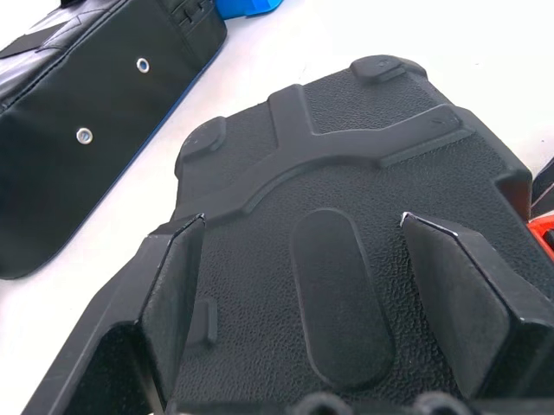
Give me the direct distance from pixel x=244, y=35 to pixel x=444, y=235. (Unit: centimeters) 43.2
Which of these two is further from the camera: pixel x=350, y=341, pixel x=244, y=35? pixel x=244, y=35
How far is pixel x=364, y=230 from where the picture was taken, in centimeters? 11.6
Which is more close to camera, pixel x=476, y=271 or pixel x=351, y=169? pixel x=476, y=271
